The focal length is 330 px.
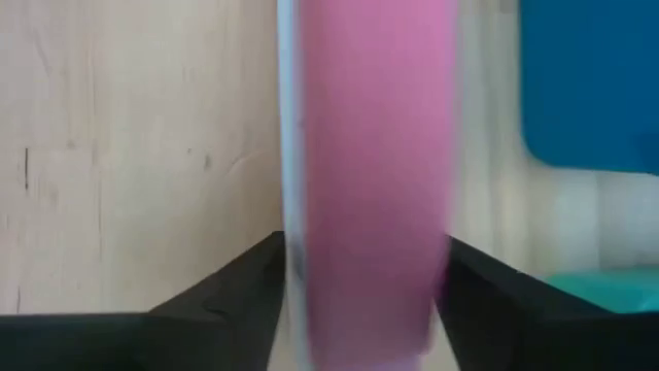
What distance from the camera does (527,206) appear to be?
5.98 inches

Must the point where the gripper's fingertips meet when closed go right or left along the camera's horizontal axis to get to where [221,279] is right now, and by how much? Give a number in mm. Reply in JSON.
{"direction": "left", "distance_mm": 33}

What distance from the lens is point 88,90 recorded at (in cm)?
11.7

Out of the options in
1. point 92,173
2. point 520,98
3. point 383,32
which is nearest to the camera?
point 383,32

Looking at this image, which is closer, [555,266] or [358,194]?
[358,194]

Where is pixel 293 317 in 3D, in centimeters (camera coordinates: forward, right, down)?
(13.1, -1.3, 5.1)

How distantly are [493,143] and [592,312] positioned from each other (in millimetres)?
105

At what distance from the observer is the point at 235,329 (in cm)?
6.0

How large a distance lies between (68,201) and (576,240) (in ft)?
0.701

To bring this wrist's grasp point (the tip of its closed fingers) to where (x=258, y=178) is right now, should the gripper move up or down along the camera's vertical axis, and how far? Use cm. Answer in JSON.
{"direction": "up", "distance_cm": 2.2}

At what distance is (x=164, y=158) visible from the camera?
0.122 m

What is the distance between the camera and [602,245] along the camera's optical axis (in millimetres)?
159

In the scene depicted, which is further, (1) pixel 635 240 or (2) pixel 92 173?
(1) pixel 635 240

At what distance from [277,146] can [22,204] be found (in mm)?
89

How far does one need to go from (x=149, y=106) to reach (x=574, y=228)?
191 mm

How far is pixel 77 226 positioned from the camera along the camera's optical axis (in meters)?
0.116

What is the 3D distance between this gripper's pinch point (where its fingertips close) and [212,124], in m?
0.070

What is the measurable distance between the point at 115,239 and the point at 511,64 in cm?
17.7

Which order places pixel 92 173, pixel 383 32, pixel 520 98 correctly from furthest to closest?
1. pixel 520 98
2. pixel 92 173
3. pixel 383 32

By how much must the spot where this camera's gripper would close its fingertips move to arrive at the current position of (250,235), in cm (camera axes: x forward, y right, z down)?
(1.9, -4.0, 0.0)

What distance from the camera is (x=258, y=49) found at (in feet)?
0.420

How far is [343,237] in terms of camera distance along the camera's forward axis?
7.5 cm

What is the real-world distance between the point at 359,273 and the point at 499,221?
10.0 cm

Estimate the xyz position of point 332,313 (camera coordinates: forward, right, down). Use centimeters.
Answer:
(7.9, 0.1, 3.0)

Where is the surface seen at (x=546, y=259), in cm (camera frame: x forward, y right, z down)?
(15.4, 10.2, 3.3)

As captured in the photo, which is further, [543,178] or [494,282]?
[543,178]

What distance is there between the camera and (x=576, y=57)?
4.62 inches
